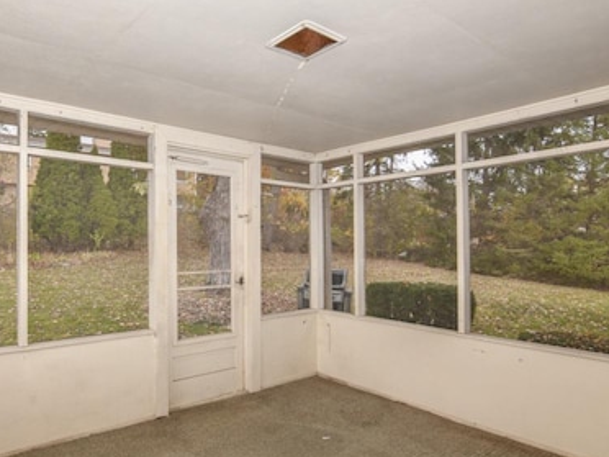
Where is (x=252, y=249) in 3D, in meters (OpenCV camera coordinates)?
(-0.54, 0.22, 4.21)

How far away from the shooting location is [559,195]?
3677 mm

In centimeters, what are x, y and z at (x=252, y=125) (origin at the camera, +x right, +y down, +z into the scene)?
(-48, -90, 372)

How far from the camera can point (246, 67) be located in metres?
2.51

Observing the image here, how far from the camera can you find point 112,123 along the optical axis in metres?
3.28

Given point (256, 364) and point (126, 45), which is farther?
point (256, 364)

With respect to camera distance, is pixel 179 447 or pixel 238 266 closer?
pixel 179 447

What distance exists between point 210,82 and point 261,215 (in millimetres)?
1878

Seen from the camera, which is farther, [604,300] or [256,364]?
[256,364]

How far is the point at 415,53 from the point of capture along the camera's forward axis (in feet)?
8.07

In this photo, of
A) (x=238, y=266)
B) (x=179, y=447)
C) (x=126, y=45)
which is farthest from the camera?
(x=238, y=266)

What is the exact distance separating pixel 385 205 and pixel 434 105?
1341mm

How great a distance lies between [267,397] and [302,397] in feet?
1.08

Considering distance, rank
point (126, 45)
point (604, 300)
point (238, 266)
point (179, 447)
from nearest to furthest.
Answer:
1. point (126, 45)
2. point (179, 447)
3. point (604, 300)
4. point (238, 266)

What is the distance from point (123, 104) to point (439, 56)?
2.15 metres

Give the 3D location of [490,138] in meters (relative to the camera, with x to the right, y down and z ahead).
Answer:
(1.48, -0.73, 3.78)

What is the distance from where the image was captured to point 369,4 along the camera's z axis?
1.92m

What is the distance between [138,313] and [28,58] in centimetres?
211

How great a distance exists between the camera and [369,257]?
15.3 feet

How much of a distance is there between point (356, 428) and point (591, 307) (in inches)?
80.7

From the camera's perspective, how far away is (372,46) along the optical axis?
2330 millimetres

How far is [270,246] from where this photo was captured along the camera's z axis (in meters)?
4.55

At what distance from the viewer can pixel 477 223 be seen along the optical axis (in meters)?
3.90
